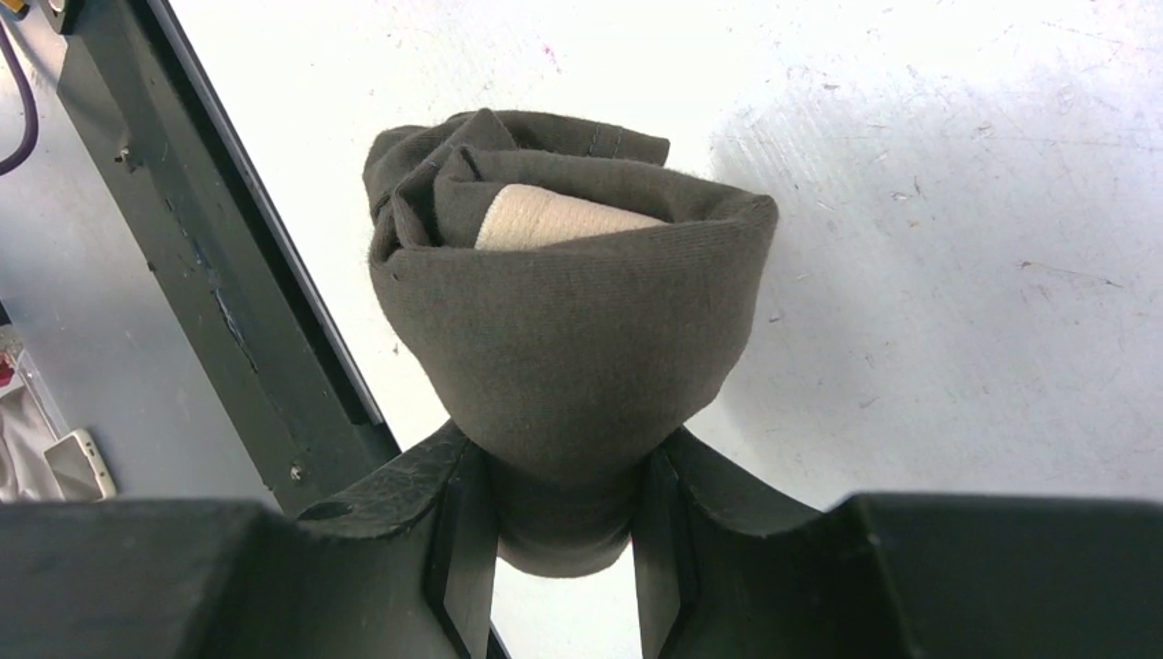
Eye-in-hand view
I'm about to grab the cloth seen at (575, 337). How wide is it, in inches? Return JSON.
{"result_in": 2.2}
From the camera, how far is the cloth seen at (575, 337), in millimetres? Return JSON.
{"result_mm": 83}
